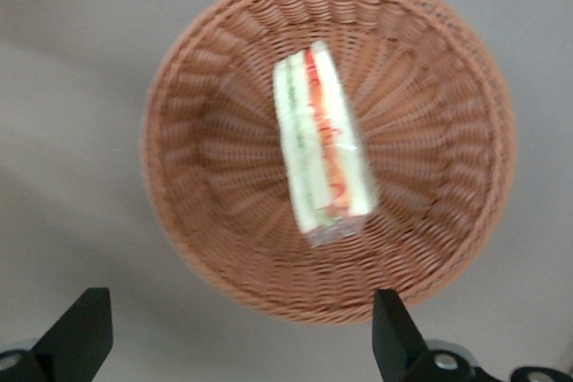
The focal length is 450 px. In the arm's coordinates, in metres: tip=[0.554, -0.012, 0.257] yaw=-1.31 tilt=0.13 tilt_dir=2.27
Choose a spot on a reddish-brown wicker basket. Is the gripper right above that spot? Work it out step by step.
Reddish-brown wicker basket: at (425, 86)
Spot straight below the gripper: (296, 149)
Offset right in the picture ≈ 0.109 m
Offset up in the picture ≈ 0.059 m
Picture right, in the arm's axes = (cos(yaw), sin(yaw)) = (cos(-1.31), sin(-1.31)) = (0.258, -0.966)
Picture up, in the arm's axes = (-sin(yaw), cos(yaw)) = (0.966, 0.258)
Move = offset right × picture right + offset up × picture up = 0.109 × (0.258, -0.966) + 0.059 × (0.966, 0.258) = (0.085, -0.090) m
Goal = tip + move = (0.554, -0.012) + (0.085, -0.090) = (0.639, -0.102) m
Length of the move = √(0.085² + (-0.090)²) = 0.124 m
Lined up (within 0.02 m)? 0.124 ≥ 0.02, so no
